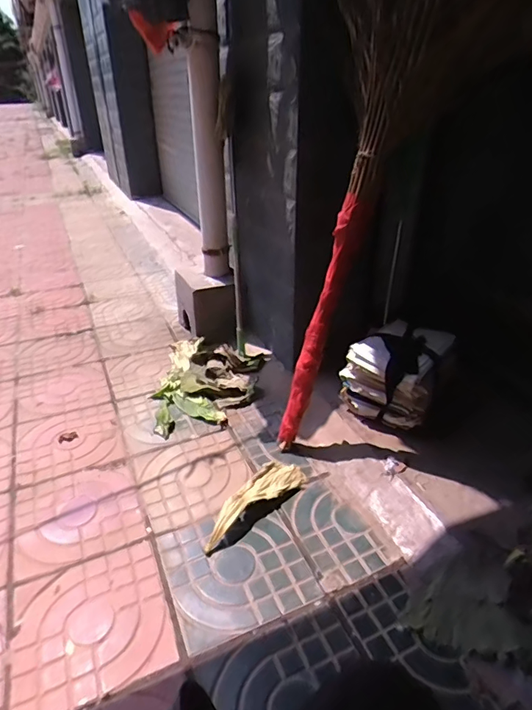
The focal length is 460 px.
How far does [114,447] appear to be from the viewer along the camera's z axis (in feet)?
4.631

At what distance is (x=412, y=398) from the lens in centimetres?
121.9

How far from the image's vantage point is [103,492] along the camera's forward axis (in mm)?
1262

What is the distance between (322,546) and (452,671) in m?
0.338

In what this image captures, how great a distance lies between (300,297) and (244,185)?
0.459 m

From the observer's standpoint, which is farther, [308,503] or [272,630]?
[308,503]

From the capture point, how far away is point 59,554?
111.1 cm

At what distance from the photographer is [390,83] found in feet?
3.245

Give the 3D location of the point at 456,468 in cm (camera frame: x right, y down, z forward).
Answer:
(50.6, 30.1, 123.0)

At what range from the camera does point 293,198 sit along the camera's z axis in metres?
1.341

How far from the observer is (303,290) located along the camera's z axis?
144.8 centimetres

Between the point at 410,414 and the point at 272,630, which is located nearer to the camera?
the point at 272,630

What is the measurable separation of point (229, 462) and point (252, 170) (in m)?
0.940

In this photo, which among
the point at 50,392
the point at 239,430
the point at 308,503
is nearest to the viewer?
the point at 308,503

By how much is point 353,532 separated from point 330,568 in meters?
0.109

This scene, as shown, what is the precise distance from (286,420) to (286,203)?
63.7 cm

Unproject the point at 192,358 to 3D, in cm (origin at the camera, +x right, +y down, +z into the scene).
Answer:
(-26.4, 1.2, 165.5)

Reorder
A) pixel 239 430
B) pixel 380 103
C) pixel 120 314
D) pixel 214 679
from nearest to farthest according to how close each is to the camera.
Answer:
pixel 214 679 → pixel 380 103 → pixel 239 430 → pixel 120 314

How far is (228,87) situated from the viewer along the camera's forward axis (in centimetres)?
157.5

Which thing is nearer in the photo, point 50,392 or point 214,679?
point 214,679

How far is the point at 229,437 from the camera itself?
4.602ft

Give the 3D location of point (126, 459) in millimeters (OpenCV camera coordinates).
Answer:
(-411, 307, 1370)

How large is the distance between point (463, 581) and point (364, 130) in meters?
0.999
